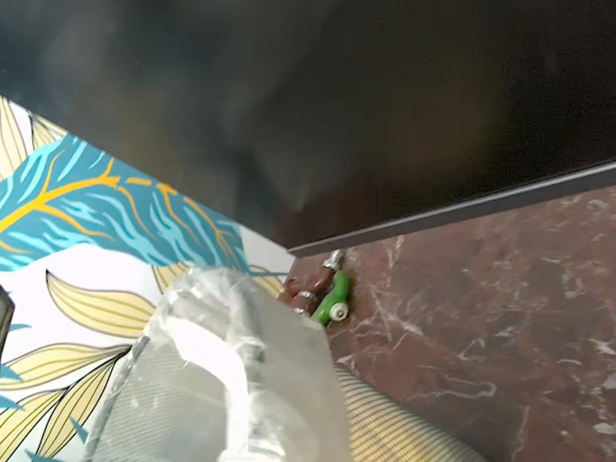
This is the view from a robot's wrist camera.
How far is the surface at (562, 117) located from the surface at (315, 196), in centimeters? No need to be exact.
15 cm
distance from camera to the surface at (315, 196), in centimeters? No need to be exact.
33 cm
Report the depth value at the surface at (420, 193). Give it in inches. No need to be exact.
12 in
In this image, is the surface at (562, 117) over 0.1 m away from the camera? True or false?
true
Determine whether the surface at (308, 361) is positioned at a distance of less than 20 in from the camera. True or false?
true
